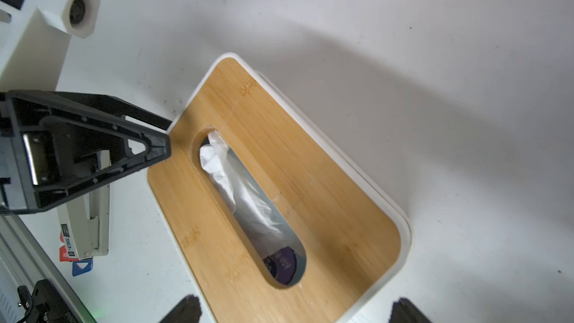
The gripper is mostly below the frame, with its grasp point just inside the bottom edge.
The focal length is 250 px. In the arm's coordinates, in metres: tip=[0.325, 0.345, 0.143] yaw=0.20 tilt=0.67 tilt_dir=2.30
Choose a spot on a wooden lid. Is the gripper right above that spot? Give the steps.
Wooden lid: at (316, 218)
Going straight down, the gripper lands at: (323, 274)
Error right in the picture ~ -0.003 m
Error up in the picture ~ 0.028 m
Picture right, in the arm's axes = (cos(yaw), sin(yaw)) = (cos(0.20), sin(0.20)) = (0.980, 0.199)
Picture up, in the arm's axes = (-sin(yaw), cos(yaw)) = (-0.199, 0.980)
Move = error right * picture right + error up * picture up = -0.003 * (0.980, 0.199) + 0.028 * (-0.199, 0.980) = (-0.009, 0.027) m
Goal = tip + move = (0.325, 0.345) + (-0.009, 0.027) = (0.316, 0.372) m
Distance to move = sqrt((-0.009)**2 + 0.027**2) = 0.028 m
Lined up (within 0.02 m)? 0.028 >= 0.02, so no
